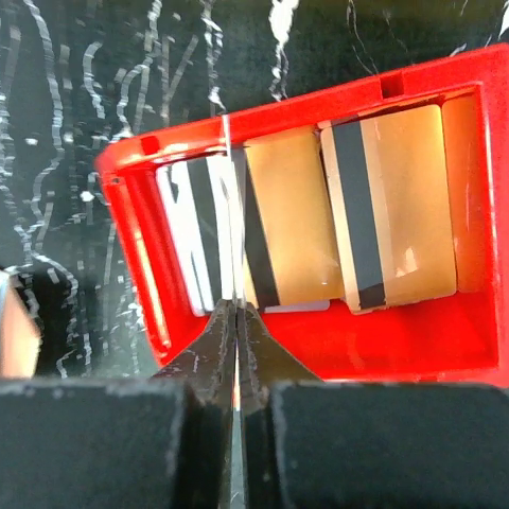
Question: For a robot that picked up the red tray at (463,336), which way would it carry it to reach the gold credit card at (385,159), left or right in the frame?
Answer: Left

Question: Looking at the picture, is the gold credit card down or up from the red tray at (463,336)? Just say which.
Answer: Up

